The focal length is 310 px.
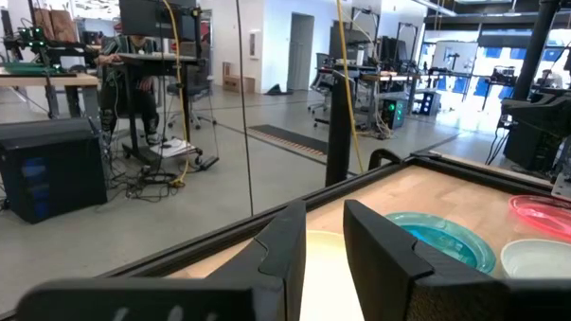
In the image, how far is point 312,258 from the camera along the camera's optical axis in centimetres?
38.6

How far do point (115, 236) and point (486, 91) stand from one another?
520.1 centimetres

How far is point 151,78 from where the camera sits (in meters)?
2.888

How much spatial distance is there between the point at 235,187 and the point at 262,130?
1966 millimetres

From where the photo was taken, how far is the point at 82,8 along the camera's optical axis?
3.599m

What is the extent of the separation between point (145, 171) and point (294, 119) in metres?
2.822

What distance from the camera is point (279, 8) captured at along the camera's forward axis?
5879 mm

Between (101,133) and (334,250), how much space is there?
2.246 metres

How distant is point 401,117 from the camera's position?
166.13 inches

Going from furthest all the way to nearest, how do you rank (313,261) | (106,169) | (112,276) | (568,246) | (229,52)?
(229,52) > (106,169) > (568,246) > (313,261) > (112,276)

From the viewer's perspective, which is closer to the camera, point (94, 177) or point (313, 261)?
point (313, 261)

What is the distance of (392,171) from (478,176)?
0.190m

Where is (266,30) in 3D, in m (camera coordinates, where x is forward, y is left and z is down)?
(5.884, 0.356, -2.474)

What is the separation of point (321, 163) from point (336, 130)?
1526mm

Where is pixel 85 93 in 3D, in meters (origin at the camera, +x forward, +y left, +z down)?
(2.227, 1.430, -0.481)

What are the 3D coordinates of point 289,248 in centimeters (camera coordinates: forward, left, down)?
(6.9, -0.1, 2.0)

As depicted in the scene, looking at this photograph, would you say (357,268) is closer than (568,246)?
Yes

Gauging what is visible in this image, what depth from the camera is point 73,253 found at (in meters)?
1.710

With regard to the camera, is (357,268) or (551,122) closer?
(357,268)

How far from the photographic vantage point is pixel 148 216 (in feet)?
6.893

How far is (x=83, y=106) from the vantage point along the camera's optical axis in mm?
2283

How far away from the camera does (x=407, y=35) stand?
478.9 cm

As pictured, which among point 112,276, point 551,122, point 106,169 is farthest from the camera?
point 106,169
